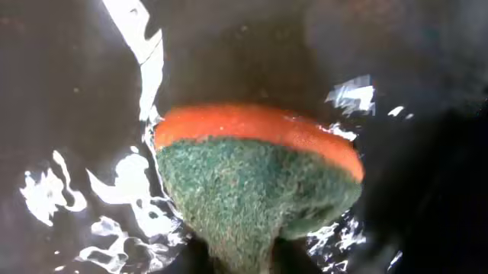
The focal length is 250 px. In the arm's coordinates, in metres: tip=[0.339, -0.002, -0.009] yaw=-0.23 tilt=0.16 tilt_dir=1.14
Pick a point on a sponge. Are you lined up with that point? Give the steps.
Sponge: at (260, 185)
Where the gripper would land: (242, 225)
Offset right in the image ≈ 0.005 m
Offset up in the image ≈ 0.027 m
Image right, in the arm's axes = (cos(yaw), sin(yaw)) = (cos(-0.23), sin(-0.23)) = (0.974, -0.228)
Image up, in the arm's axes = (-sin(yaw), cos(yaw)) = (0.228, 0.974)
Move = offset right × image right + offset up × image up = 0.005 × (0.974, -0.228) + 0.027 × (0.228, 0.974) = (0.011, 0.025) m
Goal = tip + move = (0.339, -0.002) + (0.011, 0.025) = (0.350, 0.023) m
Distance to move = √(0.011² + 0.025²) = 0.027 m
Lined up (within 0.02 m)? 0.027 ≥ 0.02, so no
